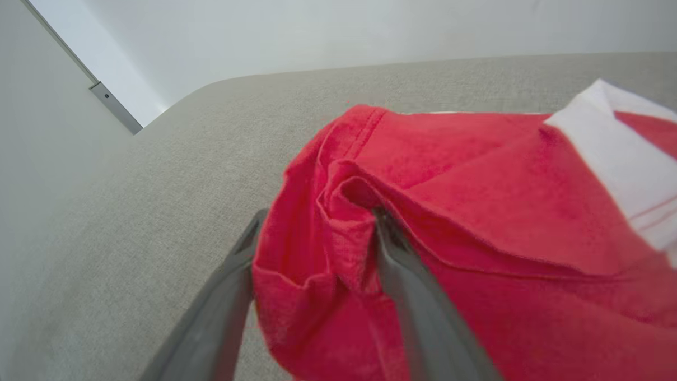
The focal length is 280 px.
Query: What's the straight distance from the surface at (533, 47) over to the surface at (265, 14)? Report lengths in millimetres.
Result: 464mm
Query: What's the straight distance from the surface at (286, 63) over to the surface at (178, 274)? Report lengths in millimetres.
Result: 529mm
Query: What's the straight distance from the surface at (531, 107) over to the surface at (438, 46)? Report lengths in millimetres.
Result: 319mm
